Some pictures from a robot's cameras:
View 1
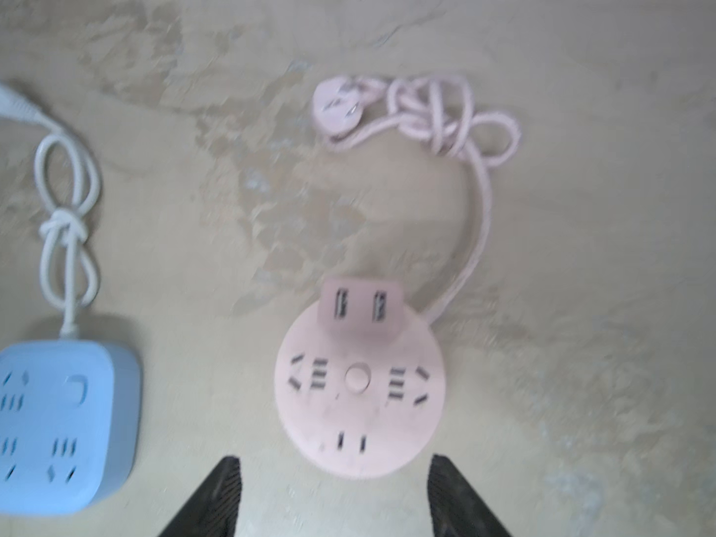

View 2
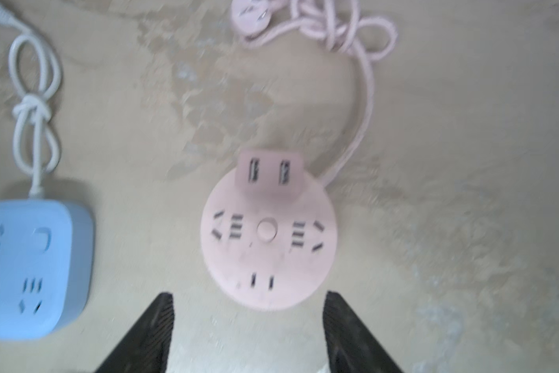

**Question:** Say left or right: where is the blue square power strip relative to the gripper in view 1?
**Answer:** left

